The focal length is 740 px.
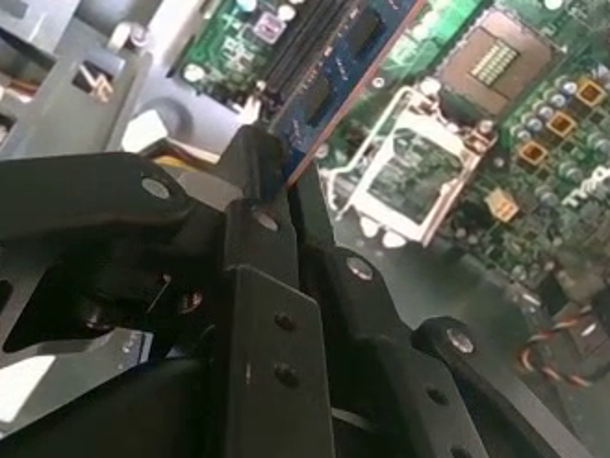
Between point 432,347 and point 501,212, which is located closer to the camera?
point 432,347

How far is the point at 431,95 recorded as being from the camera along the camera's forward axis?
13.50 inches

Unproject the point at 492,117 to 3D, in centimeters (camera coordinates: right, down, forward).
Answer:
(8.8, -5.3, 35.2)

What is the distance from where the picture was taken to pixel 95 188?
0.102 m

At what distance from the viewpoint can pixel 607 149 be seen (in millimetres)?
357

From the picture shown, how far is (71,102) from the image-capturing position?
265 mm

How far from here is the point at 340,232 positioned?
0.341 meters

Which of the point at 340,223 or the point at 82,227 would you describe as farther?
the point at 340,223

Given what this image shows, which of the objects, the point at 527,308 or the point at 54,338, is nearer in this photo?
the point at 54,338

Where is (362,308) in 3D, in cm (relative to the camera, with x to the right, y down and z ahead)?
(0.8, 1.2, 11.3)

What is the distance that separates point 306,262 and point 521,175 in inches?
10.70

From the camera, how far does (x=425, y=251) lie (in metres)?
0.386

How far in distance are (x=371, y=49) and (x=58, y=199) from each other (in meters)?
0.069

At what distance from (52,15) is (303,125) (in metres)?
0.169

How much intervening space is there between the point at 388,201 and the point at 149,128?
0.401 ft

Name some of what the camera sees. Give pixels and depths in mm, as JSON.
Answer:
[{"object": "ram", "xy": [381, 21], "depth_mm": 138}]

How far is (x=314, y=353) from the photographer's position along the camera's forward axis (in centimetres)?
8.9

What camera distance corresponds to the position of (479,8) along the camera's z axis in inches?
12.71
